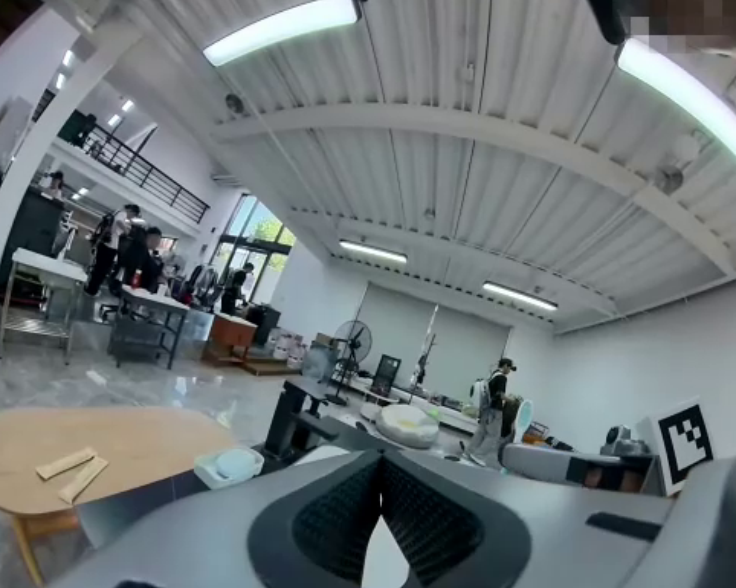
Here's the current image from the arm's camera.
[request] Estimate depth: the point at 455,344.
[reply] 439.0 centimetres
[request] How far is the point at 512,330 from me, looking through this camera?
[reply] 422.6 centimetres
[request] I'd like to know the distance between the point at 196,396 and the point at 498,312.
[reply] 513.8 centimetres
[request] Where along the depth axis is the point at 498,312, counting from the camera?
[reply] 434.2 centimetres
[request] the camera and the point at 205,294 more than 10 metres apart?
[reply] no
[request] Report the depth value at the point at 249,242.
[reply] 550.8 centimetres
